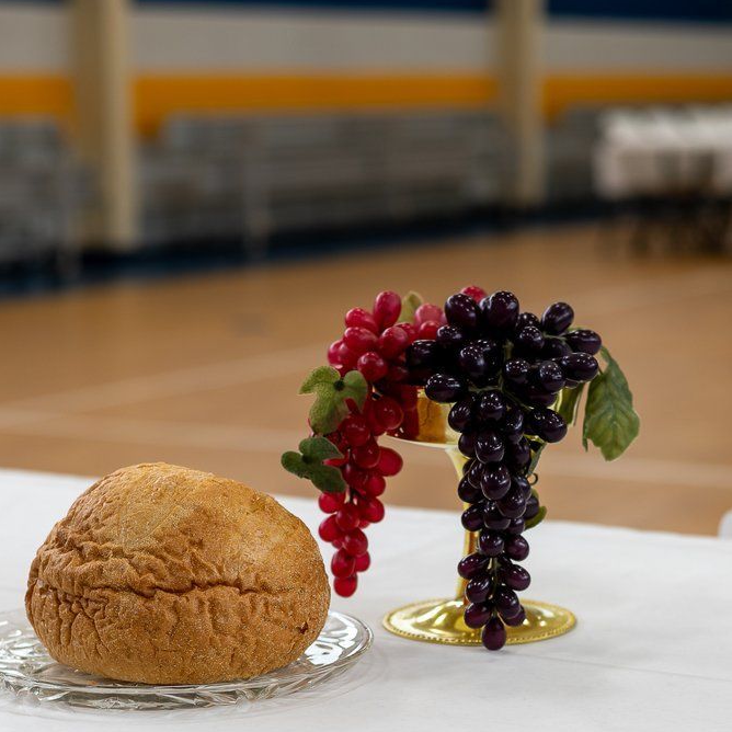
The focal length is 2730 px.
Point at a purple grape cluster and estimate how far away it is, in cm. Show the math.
Position in the image: (500, 430)
Edges: (492, 650), (507, 292)
Apparent size = √((507 − 492)² + (650 − 292)²) = 358 px
Physical size ≈ 22.0 cm
Distance = focal length × physical size ÷ apparent size = 2730 × 22.0 ÷ 358 = 167.8 cm
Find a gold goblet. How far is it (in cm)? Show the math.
Position in the image: (453, 610)
Edges: (419, 395), (480, 644)
Apparent size = √((480 − 419)² + (644 − 395)²) = 256 px
Physical size ≈ 16.5 cm
Distance = focal length × physical size ÷ apparent size = 2730 × 16.5 ÷ 256 = 176.0 cm
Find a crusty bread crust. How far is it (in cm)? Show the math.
Position in the image: (176, 579)
Edges: (30, 576), (327, 584)
Apparent size = √((327 − 30)² + (584 − 576)²) = 297 px
Physical size ≈ 17.6 cm
Distance = focal length × physical size ÷ apparent size = 2730 × 17.6 ÷ 297 = 161.8 cm
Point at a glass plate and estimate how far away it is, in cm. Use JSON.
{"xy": [64, 684], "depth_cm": 163.1}
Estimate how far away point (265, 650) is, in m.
1.626
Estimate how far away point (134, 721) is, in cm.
158.7
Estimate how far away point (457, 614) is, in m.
1.752
